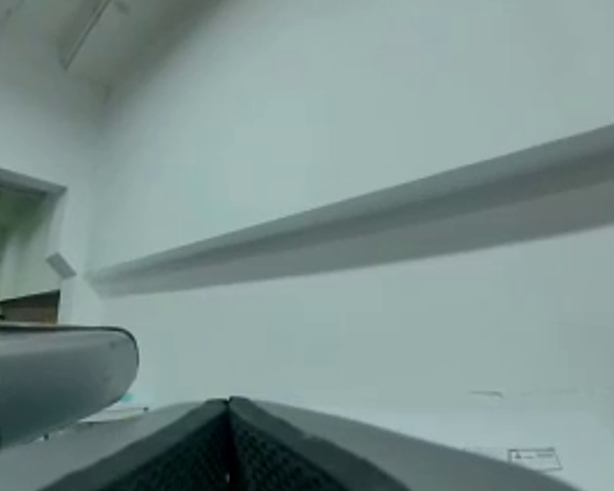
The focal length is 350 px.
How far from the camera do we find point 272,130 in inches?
42.28

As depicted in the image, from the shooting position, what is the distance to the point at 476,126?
0.702 metres

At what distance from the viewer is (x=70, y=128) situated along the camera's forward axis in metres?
2.069

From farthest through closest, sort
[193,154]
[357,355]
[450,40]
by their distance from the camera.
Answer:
1. [193,154]
2. [357,355]
3. [450,40]

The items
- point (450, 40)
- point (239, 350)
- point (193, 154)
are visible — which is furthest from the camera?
point (193, 154)

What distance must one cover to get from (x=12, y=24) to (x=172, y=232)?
2223 mm

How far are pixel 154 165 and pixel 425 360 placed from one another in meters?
1.406

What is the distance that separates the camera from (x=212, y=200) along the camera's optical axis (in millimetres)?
1202

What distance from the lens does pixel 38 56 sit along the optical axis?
1901 millimetres

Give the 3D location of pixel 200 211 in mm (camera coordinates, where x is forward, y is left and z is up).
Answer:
(1234, 388, 124)

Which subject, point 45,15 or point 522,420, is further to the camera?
point 45,15

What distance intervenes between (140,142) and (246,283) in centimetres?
108.9

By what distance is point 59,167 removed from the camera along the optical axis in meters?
1.980

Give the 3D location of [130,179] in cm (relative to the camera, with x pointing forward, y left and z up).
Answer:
(168.0, 92.9, 35.6)

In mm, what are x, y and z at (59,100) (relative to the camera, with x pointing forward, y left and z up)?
(2017, 1771, 1079)

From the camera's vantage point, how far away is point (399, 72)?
2.734 feet

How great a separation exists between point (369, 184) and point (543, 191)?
38.9 cm

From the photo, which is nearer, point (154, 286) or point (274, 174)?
point (274, 174)

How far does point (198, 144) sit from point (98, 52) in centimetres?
150.0

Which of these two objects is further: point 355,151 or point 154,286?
point 154,286

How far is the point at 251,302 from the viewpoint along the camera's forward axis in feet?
3.890

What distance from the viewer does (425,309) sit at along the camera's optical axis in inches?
33.08

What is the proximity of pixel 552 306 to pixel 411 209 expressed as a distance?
15.68 inches
